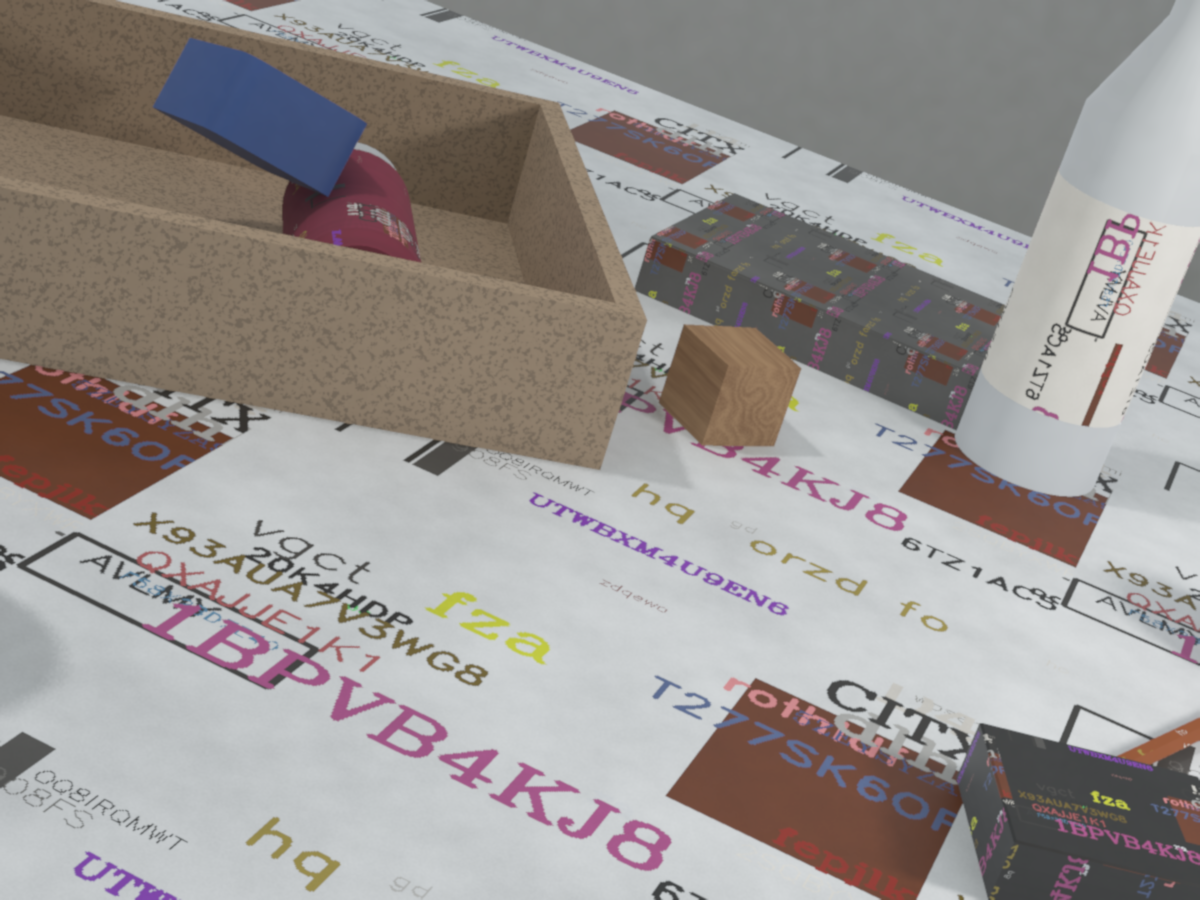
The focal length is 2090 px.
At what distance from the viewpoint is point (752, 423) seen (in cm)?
100.0

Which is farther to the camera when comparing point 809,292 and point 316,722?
point 809,292

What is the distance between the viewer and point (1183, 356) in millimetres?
1325

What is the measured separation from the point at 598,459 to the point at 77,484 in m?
0.24

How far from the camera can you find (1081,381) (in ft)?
3.38

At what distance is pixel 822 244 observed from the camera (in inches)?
47.77

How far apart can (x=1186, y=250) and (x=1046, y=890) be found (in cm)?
41.0

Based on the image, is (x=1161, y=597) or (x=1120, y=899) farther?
(x=1161, y=597)

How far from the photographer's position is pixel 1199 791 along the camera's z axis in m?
0.77

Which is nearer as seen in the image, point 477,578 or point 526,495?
point 477,578

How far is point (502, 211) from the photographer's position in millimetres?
1181

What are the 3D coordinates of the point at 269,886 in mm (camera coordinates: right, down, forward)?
(-98, 129, 619)

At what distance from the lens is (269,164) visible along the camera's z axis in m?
0.96

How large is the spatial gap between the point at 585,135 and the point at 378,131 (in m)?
0.27

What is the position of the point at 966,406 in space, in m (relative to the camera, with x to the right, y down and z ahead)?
(0.190, -0.023, 1.087)

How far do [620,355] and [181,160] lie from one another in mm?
340

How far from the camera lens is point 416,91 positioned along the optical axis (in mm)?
1141

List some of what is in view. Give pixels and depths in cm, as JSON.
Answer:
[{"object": "tray", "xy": [260, 115], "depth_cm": 93.8}]
